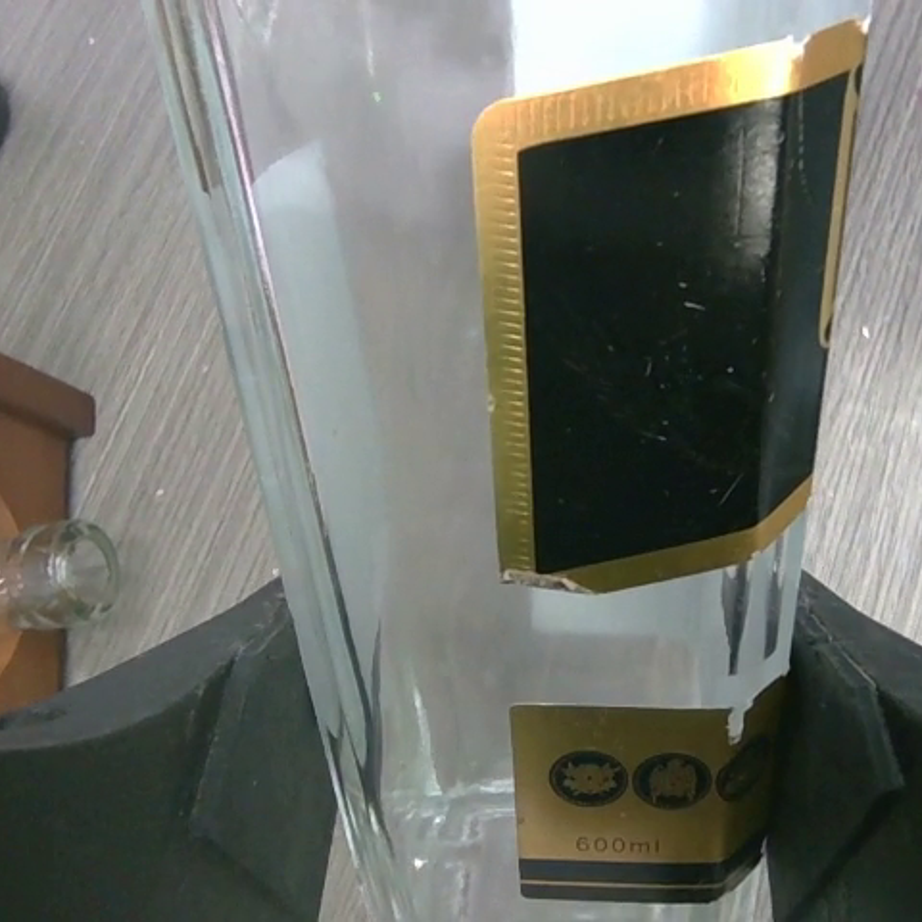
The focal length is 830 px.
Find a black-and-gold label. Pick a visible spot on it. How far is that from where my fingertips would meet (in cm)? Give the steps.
Where the fingertips would meet: pixel (546, 566), depth ~ 14.9 cm
Black-and-gold label: pixel (659, 177), depth ~ 6.8 cm
Ahead = object depth - fingertip depth = 6.8 - 14.9 = -8.1 cm
Right of the fingertips ~ 1.1 cm
Down from the fingertips ~ -4.1 cm
Total distance = sqrt(ahead**2 + right**2 + down**2) = sqrt((-8.1)**2 + 1.1**2 + (-4.1)**2) = 9.1 cm
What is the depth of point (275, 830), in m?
0.10
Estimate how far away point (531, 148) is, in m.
0.07
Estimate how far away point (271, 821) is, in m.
0.10
